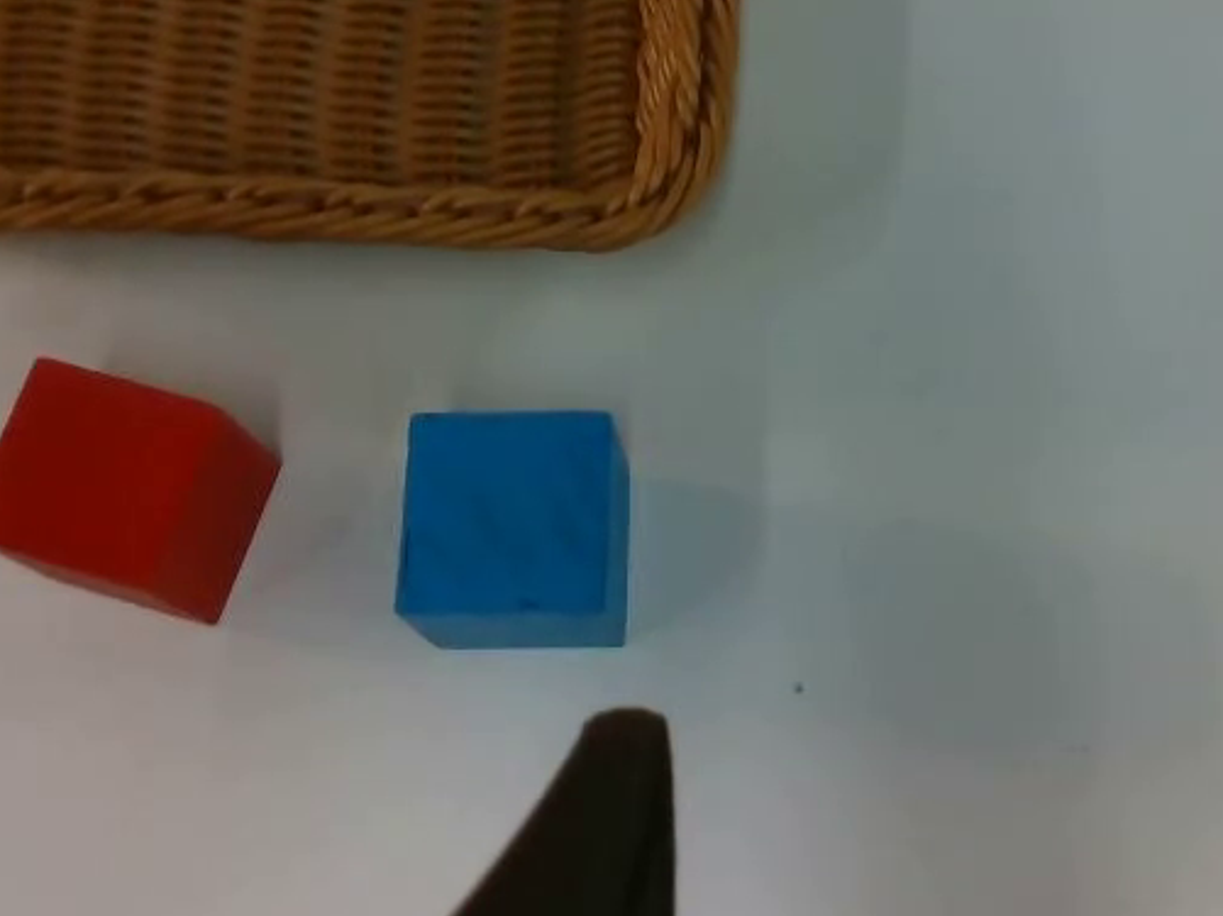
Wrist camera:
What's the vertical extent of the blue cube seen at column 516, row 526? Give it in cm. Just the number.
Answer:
5
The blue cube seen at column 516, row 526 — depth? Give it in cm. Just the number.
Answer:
35
